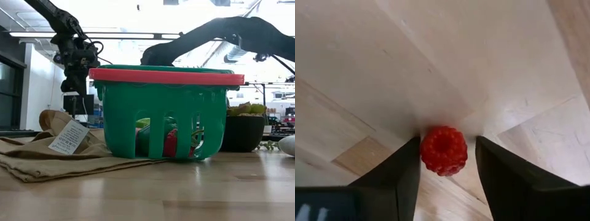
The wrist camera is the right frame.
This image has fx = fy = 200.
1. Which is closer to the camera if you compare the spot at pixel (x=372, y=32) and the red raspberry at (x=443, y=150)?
The spot at pixel (x=372, y=32) is the nearer one.
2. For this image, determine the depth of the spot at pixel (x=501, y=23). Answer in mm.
Approximately 71 mm.
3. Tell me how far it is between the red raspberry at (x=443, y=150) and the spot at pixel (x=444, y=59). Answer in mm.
Roughly 45 mm.
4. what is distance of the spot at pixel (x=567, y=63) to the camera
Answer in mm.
83 mm from the camera.
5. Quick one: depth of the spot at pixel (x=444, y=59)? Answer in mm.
Looks like 78 mm.
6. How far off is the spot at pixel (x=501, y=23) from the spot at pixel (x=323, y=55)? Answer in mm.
Around 67 mm, point to point.
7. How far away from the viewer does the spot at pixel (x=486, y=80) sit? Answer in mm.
It's about 86 mm away.
